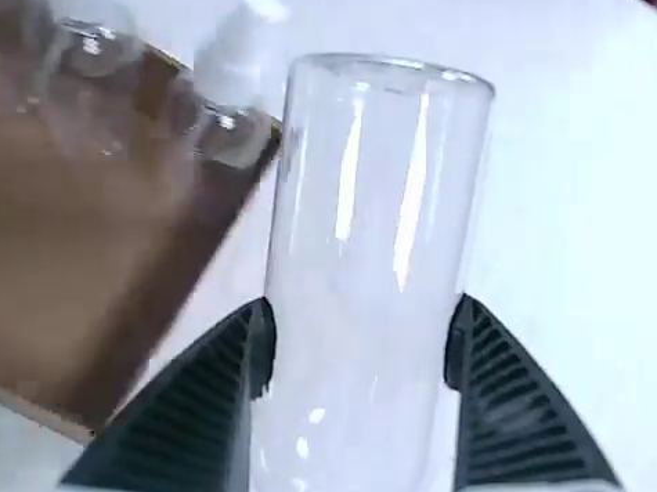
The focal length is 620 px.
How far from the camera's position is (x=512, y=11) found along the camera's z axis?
395 mm

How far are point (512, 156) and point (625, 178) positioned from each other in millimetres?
78

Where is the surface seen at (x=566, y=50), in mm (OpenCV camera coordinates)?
(156, -129, 396)

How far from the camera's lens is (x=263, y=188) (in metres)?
0.323

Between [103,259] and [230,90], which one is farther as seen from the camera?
[103,259]

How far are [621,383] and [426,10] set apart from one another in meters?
0.249

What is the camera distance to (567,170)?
0.368m

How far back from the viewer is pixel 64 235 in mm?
297

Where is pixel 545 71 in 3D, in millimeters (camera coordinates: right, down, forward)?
(139, -112, 386)

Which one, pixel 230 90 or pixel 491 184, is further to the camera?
pixel 491 184

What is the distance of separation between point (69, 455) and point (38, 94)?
0.544ft

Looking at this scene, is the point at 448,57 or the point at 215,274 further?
the point at 448,57

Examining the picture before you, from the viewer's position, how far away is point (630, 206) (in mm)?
370

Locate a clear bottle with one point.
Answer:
(378, 213)

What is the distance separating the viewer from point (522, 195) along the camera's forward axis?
0.356 metres

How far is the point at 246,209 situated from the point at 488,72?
0.176m

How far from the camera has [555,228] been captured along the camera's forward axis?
1.162ft

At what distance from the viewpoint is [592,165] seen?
373 millimetres
